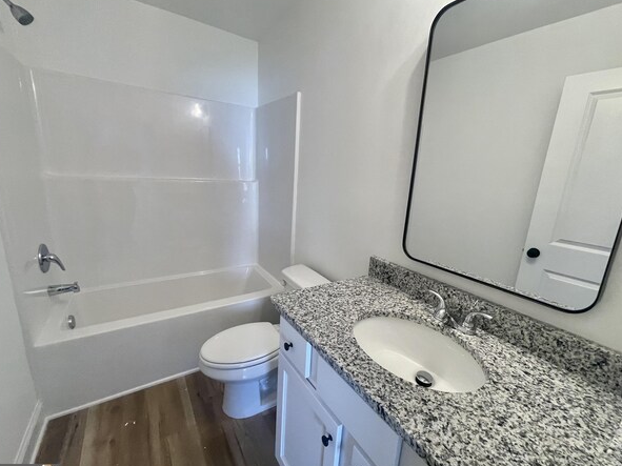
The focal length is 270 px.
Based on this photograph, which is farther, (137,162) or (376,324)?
(137,162)

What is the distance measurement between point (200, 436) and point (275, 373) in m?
0.46

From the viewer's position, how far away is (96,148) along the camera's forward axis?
2.01 metres

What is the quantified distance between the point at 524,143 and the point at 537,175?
0.10 meters

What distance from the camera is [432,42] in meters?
1.00

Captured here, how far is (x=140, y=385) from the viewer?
171cm

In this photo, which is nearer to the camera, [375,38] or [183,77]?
[375,38]

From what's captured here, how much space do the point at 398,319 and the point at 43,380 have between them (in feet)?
6.00

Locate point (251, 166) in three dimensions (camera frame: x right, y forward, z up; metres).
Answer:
(-0.56, 2.60, 0.63)

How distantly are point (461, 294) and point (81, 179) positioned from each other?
8.05 feet

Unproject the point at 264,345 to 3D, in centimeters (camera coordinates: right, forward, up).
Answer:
(-25, 148, -61)

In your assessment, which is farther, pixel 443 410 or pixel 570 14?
pixel 570 14

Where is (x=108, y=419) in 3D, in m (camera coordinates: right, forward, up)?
(-1.09, 1.51, -1.01)

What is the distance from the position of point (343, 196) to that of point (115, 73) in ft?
6.18

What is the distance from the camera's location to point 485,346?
803mm

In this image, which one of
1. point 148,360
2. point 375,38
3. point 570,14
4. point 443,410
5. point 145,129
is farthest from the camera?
point 145,129

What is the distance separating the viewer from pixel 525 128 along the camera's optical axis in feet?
2.61

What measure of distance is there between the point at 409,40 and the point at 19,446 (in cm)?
240

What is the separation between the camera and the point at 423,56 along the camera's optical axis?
105cm

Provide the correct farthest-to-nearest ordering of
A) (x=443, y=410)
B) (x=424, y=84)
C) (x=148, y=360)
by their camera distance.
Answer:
(x=148, y=360) → (x=424, y=84) → (x=443, y=410)

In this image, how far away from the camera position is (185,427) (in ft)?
4.80

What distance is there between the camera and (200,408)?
158cm

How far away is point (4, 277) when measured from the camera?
1.24 metres
